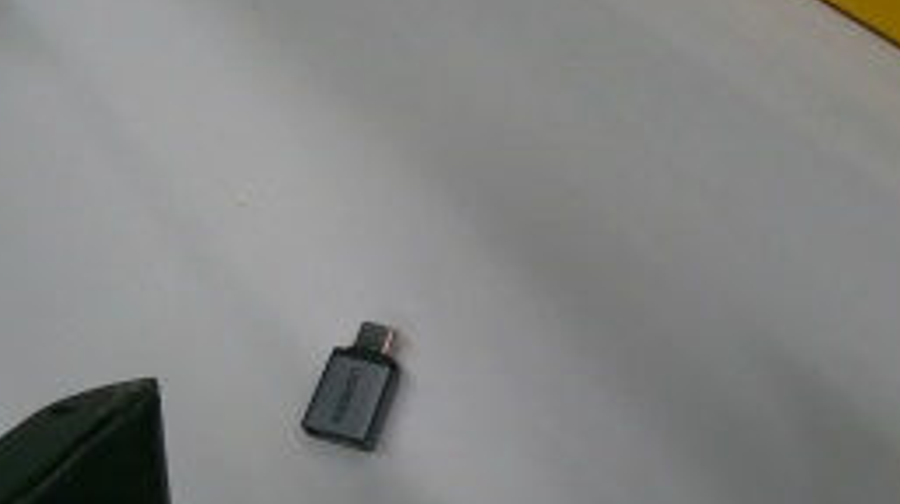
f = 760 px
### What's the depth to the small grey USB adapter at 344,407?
around 15.2 cm

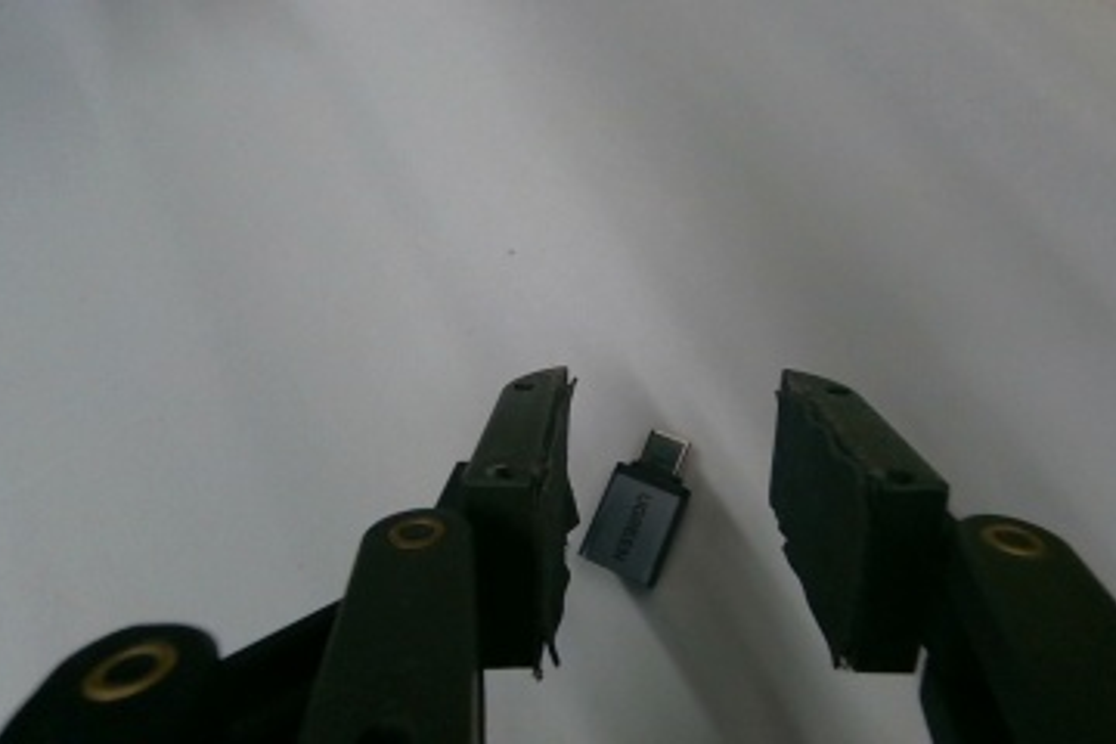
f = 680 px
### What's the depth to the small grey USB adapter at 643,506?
around 11.9 cm

